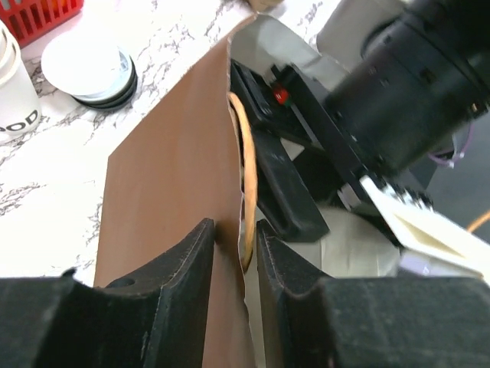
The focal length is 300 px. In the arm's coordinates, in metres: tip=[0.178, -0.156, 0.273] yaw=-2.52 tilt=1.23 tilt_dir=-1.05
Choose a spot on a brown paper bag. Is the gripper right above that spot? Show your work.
Brown paper bag: at (174, 170)
Spot straight below the gripper: (234, 225)
Gap right in the image ≈ -0.031 m
Gap up in the image ≈ 0.041 m
Image right, in the arm's axes = (cos(yaw), sin(yaw)) = (cos(-2.52), sin(-2.52)) = (-0.813, -0.582)
Image up, in the arm's axes = (-sin(yaw), cos(yaw)) = (0.582, -0.813)
Move = gap right × image right + gap up × image up = -0.031 × (-0.813, -0.582) + 0.041 × (0.582, -0.813) = (0.049, -0.015) m
Goal = tip + move = (0.178, -0.156) + (0.049, -0.015) = (0.227, -0.171) m
Distance to move = √(0.049² + (-0.015)²) = 0.051 m
Lined up (within 0.02 m)? 0.051 ≥ 0.02, so no
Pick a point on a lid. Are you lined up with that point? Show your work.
Lid: at (80, 61)
Spot straight below the gripper: (234, 225)
Gap right in the image ≈ -0.156 m
Gap up in the image ≈ 0.247 m
Image right, in the arm's axes = (cos(yaw), sin(yaw)) = (cos(-2.52), sin(-2.52)) = (-0.813, -0.582)
Image up, in the arm's axes = (-sin(yaw), cos(yaw)) = (0.582, -0.813)
Move = gap right × image right + gap up × image up = -0.156 × (-0.813, -0.582) + 0.247 × (0.582, -0.813) = (0.271, -0.110) m
Goal = tip + move = (0.178, -0.156) + (0.271, -0.110) = (0.449, -0.266) m
Distance to move = √(0.271² + (-0.110)²) = 0.292 m
Lined up (within 0.02 m)? 0.292 ≥ 0.02, so no
